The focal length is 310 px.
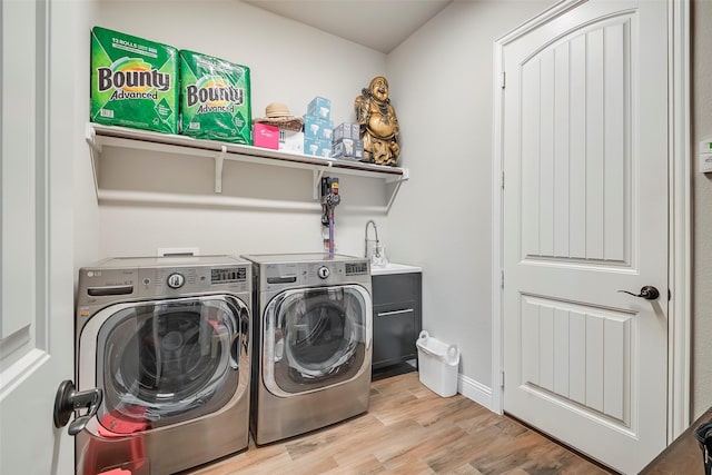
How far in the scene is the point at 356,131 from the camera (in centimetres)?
250

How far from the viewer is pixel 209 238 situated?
2256mm

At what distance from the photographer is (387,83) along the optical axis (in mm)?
2957

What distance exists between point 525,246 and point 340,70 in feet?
7.20

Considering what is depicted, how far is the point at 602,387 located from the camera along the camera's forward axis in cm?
152

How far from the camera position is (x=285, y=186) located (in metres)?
2.54

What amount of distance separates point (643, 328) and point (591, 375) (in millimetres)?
352

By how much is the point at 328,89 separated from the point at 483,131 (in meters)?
1.45

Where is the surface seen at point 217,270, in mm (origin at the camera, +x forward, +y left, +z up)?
(1544, 696, -168)

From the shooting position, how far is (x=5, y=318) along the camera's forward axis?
0.33 m

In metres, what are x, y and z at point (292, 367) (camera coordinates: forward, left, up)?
(1.70, 0.35, -0.72)

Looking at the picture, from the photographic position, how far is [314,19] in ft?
8.43

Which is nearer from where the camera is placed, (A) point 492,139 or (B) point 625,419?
(B) point 625,419

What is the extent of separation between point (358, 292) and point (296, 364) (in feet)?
1.80

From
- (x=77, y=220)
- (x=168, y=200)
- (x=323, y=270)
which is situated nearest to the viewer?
(x=77, y=220)

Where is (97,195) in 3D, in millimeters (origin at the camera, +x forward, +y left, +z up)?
(1877, 1581, 258)

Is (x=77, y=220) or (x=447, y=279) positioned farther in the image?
(x=447, y=279)

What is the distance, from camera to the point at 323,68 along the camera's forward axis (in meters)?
2.74

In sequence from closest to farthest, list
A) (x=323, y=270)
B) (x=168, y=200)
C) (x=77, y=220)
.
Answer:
1. (x=77, y=220)
2. (x=323, y=270)
3. (x=168, y=200)

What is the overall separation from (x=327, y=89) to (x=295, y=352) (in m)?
2.24

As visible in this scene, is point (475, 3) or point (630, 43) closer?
point (630, 43)

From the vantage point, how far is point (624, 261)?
4.77ft

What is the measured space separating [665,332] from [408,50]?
8.80ft
